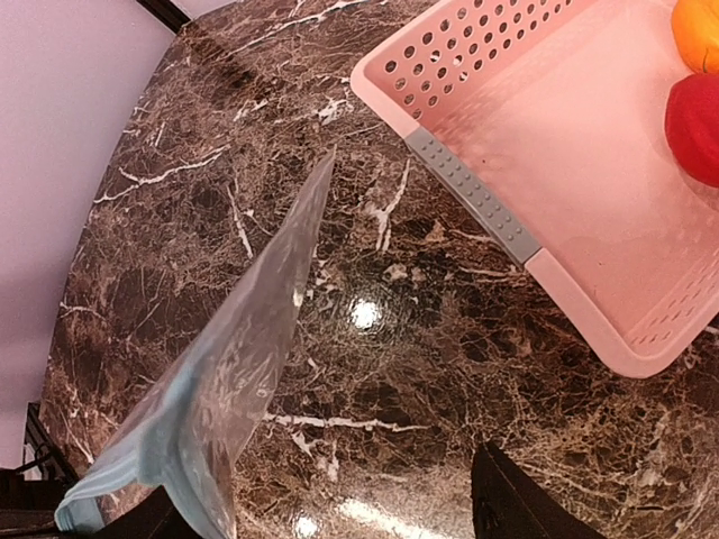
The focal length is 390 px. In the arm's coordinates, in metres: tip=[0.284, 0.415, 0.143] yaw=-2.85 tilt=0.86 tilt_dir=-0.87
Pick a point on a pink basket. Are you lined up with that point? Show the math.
Pink basket: at (535, 98)
Spot straight below the gripper: (446, 424)
Gap right in the image ≈ 0.087 m
Gap up in the image ≈ 0.205 m
Image right, in the arm's axes = (cos(yaw), sin(yaw)) = (cos(-2.85), sin(-2.85)) = (-0.958, -0.287)
Image up, in the arm's axes = (-sin(yaw), cos(yaw)) = (0.287, -0.958)
Move = gap right · image right + gap up · image up = 0.087 · (-0.958, -0.287) + 0.205 · (0.287, -0.958) = (-0.025, -0.221) m
Goal = tip + move = (0.284, 0.415) + (-0.025, -0.221) = (0.259, 0.194) m
Length of the move = √((-0.025)² + (-0.221)²) = 0.222 m
Lined up (within 0.02 m)? 0.222 ≥ 0.02, so no
